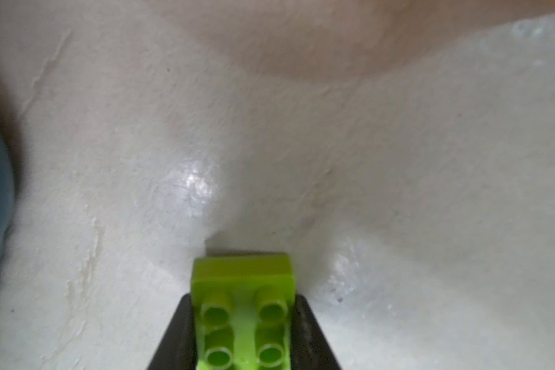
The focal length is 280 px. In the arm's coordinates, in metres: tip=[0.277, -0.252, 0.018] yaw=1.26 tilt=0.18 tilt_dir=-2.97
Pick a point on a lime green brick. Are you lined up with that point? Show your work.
Lime green brick: pixel (242, 327)
Going straight down, the gripper lands at: (252, 312)
Error right in the image ≈ -0.002 m
Error up in the image ≈ 0.006 m (measured parallel to the ground, though from here the point appears below the landing spot)
Image right, in the arm's axes = (cos(yaw), sin(yaw)) = (cos(1.26), sin(1.26)) = (0.306, 0.952)
Image up, in the arm's axes = (-sin(yaw), cos(yaw)) = (-0.952, 0.306)
Move = error right × image right + error up × image up = -0.002 × (0.306, 0.952) + 0.006 × (-0.952, 0.306) = (-0.006, 0.000) m
Goal = tip + move = (0.277, -0.252) + (-0.006, 0.000) = (0.271, -0.252) m
Distance to move = √((-0.006)² + 0.000²) = 0.006 m
Lined up (within 0.02 m)? 0.006 < 0.02, so yes
